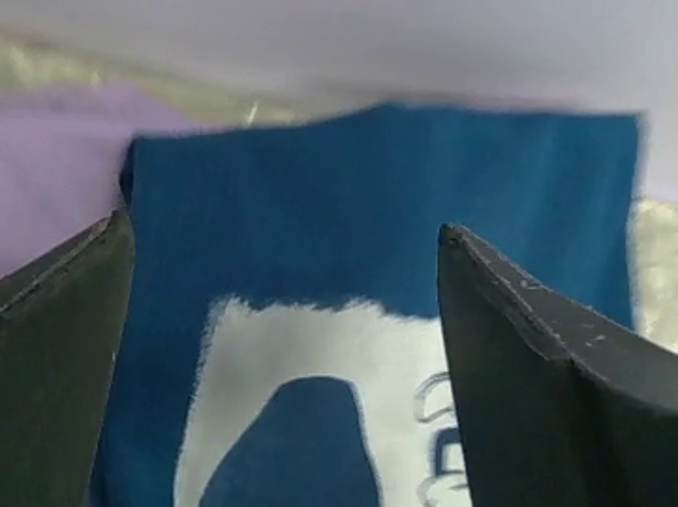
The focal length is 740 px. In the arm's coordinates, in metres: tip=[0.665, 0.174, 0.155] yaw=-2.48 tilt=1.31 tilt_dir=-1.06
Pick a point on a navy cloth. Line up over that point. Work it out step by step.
Navy cloth: at (280, 451)
Going straight down, the gripper lands at: (160, 302)
Gap right in the picture ≈ 0.039 m
Gap up in the picture ≈ -0.039 m
Picture right, in the arm's axes = (cos(yaw), sin(yaw)) = (cos(-2.48), sin(-2.48)) = (-0.789, -0.614)
Picture up, in the arm's axes = (-sin(yaw), cos(yaw)) = (0.614, -0.789)
Move = gap right × picture right + gap up × picture up = 0.039 × (-0.789, -0.614) + (-0.039) × (0.614, -0.789) = (-0.055, 0.007) m
Target = tip + move = (0.665, 0.174) + (-0.055, 0.007) = (0.610, 0.181) m
Distance to move = √((-0.055)² + 0.007²) = 0.055 m
Lined up before moving (within 0.02 m)? 0.055 ≥ 0.02, so no
